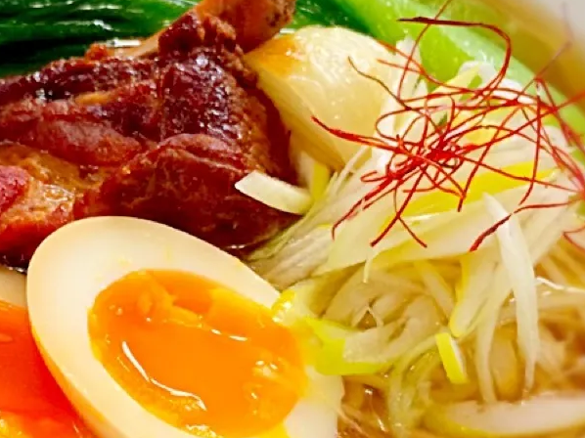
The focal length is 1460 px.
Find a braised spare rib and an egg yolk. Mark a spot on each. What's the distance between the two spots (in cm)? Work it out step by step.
Braised spare rib: pixel (118, 137), depth ≈ 24.6 cm
Egg yolk: pixel (198, 354), depth ≈ 22.4 cm
Gap in the image plane ≈ 3.8 cm
Depth gap = 24.6 - 22.4 = 2.2 cm
Total distance = sqrt(gap in the image plane^2 + depth gap^2) = sqrt(3.8^2 + 2.2^2) = 4.4 cm
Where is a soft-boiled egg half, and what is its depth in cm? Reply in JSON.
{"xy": [180, 360], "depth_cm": 22.3}
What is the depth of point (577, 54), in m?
0.29
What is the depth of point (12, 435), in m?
0.22
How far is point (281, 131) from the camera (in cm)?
25.3
